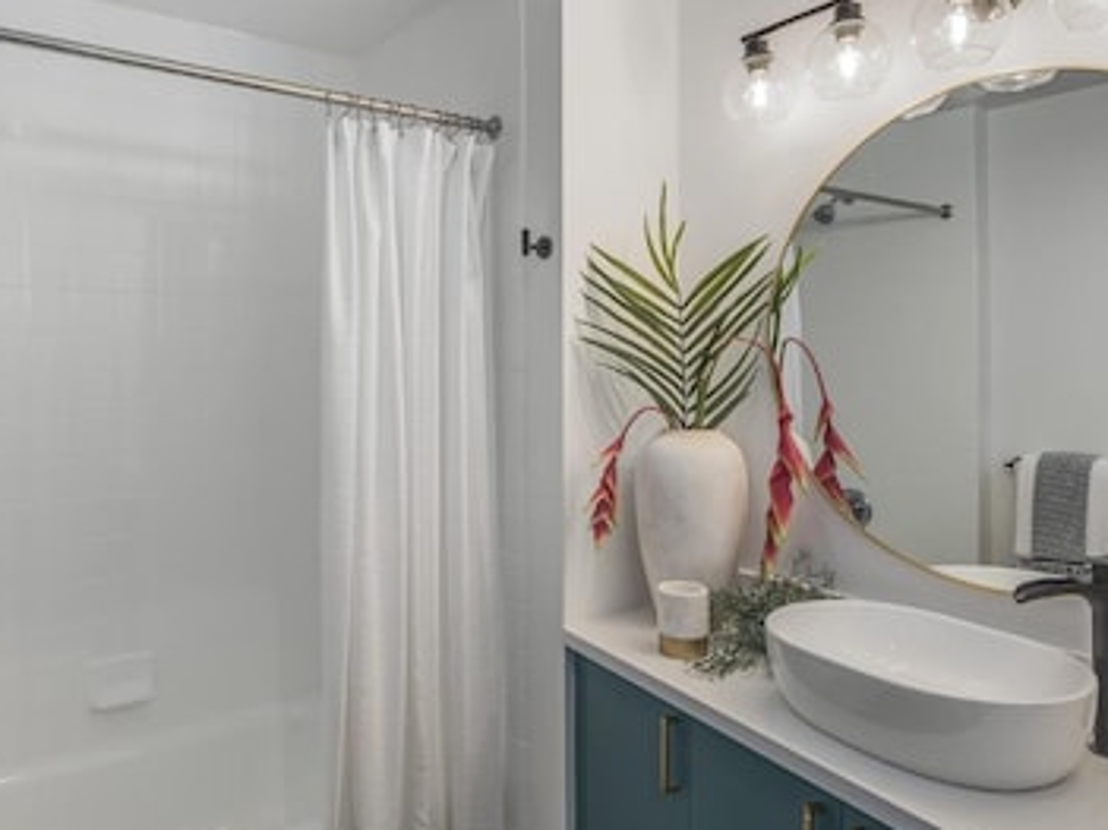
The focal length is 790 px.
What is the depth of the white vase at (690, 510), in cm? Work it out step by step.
Edge pixels: (709, 430), (709, 590)
Real span ≈ 33.6 cm
Apparent span = 590 - 430 = 160 px
Distance = focal length * real span / apparent span = 790 * 33.6 / 160 = 165.9 cm
